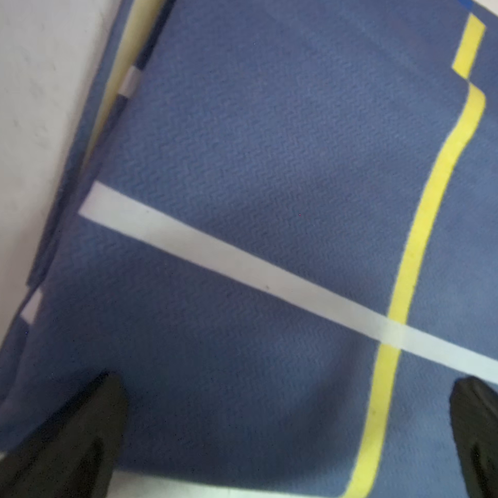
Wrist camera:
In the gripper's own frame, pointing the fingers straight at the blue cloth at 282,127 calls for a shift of 0.1 cm to the left and 5.9 cm up.
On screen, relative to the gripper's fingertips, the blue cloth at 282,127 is higher.
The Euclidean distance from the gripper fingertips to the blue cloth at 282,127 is 7.2 cm.
